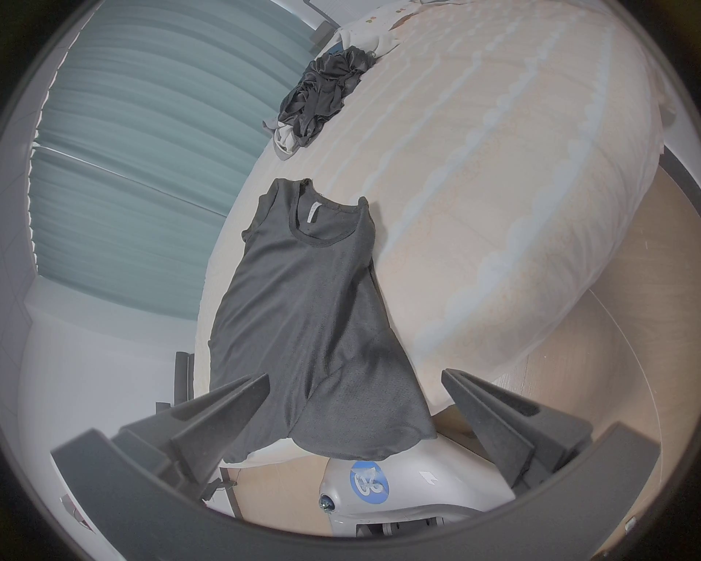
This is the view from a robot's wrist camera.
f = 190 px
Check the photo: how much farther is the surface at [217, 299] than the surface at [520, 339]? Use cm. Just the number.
57.1

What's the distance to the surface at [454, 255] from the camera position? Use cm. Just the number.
11.3

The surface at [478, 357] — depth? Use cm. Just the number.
9.8

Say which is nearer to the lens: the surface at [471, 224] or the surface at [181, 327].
surface at [471, 224]

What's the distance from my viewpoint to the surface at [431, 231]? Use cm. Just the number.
12.8

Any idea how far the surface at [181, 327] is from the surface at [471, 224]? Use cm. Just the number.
308.1

